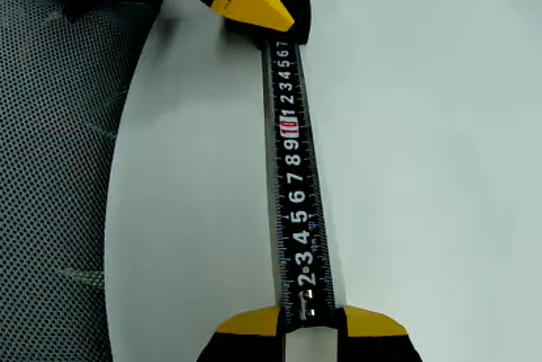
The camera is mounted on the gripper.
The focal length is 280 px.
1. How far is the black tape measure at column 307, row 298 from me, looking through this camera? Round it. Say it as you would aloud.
Eleven centimetres.
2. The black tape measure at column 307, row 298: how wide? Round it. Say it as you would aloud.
Two centimetres.
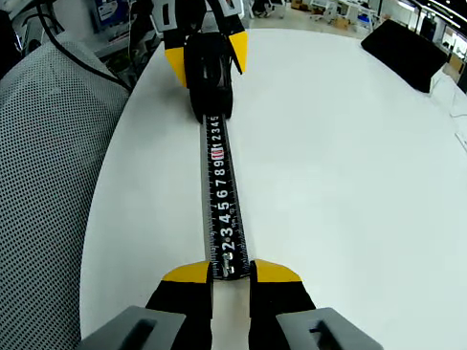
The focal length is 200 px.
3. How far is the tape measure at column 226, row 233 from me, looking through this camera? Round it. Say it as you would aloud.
Thirteen centimetres.
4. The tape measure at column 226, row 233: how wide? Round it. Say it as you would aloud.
Two centimetres.
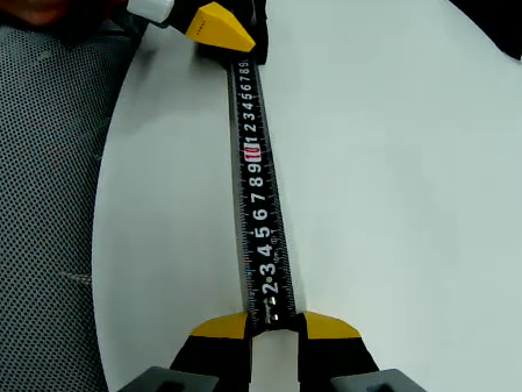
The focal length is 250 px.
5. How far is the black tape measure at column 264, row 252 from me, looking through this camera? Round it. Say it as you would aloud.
Twelve centimetres.
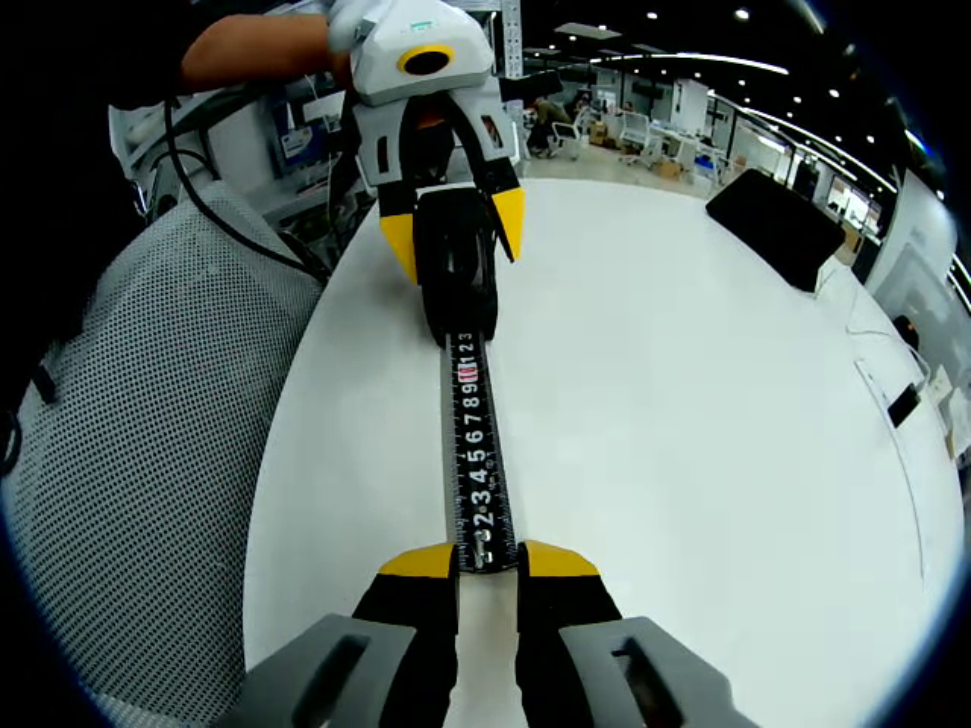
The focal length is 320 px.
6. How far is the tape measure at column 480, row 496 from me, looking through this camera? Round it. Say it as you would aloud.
Thirteen centimetres.
